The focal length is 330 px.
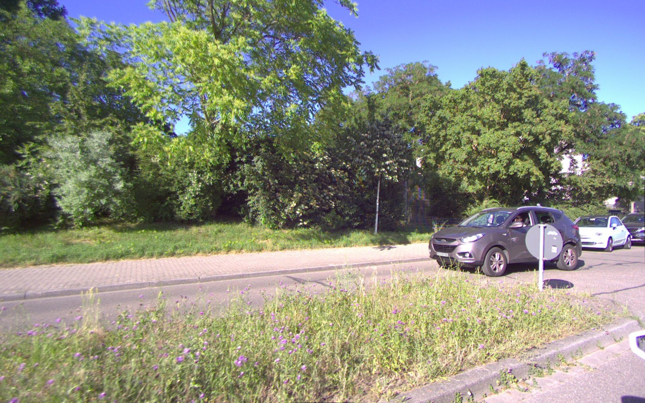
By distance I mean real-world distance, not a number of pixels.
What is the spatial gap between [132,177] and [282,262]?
7227mm

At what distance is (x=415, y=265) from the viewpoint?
31.5ft

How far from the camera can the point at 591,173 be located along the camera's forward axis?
21.8 metres

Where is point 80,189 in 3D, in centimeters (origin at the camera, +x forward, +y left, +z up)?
(1075, 795, 45)

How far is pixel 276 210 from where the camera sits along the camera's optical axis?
47.3 ft

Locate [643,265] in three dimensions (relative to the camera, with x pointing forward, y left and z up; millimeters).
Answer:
(9101, -8772, -1636)

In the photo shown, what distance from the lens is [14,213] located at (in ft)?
35.6

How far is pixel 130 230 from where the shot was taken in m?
11.9

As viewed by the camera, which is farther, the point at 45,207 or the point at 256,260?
the point at 45,207

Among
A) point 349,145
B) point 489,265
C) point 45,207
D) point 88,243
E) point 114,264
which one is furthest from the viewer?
point 349,145

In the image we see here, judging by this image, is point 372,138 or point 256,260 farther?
point 372,138

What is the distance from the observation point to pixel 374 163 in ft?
49.6

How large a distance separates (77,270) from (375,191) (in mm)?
11729

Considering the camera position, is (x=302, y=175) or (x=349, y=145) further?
(x=349, y=145)

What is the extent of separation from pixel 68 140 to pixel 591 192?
94.3ft

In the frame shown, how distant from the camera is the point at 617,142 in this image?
2165cm

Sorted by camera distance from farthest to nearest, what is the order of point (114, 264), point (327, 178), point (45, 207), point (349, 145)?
point (349, 145) → point (327, 178) → point (45, 207) → point (114, 264)

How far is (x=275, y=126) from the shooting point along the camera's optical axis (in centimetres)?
1118

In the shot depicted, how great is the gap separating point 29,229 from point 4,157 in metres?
7.53

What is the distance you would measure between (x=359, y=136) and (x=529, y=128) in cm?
890

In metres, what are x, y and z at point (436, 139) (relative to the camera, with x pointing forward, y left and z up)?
(20.73, -6.96, 3.86)

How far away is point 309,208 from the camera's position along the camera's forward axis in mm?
14607

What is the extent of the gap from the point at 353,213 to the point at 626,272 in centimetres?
1039
